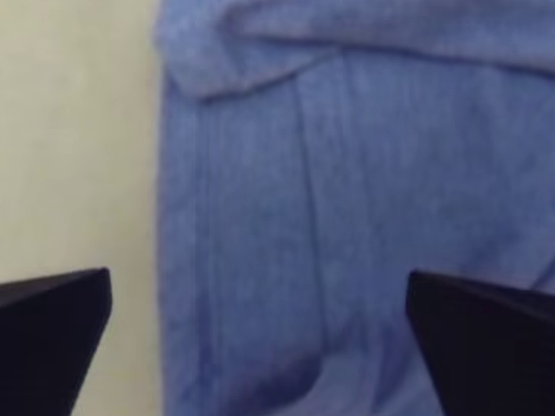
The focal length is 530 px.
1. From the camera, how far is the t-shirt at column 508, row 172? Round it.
20 cm
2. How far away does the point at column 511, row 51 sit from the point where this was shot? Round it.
20 cm
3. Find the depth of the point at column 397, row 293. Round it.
19 cm
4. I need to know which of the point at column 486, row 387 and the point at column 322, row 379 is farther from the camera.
the point at column 322, row 379
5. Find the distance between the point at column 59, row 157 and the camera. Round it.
18 cm
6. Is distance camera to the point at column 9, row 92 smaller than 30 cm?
yes
